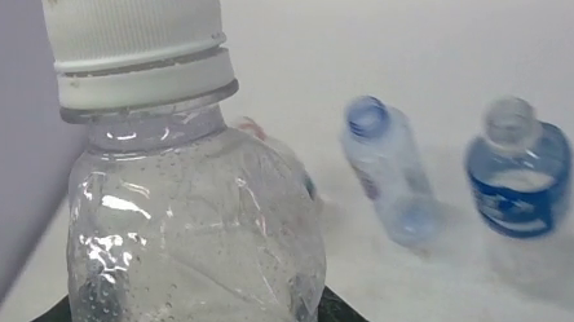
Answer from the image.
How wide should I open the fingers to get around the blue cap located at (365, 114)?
1.2 in.
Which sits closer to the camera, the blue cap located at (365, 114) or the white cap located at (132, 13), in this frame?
The white cap.
